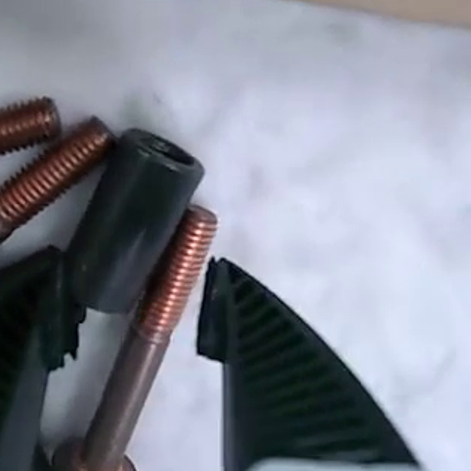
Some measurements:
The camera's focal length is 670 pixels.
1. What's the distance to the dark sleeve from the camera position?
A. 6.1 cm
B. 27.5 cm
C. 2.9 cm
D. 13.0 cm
D.
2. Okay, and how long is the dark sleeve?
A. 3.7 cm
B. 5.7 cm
A.
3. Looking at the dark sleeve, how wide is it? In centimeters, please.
1.8 cm.
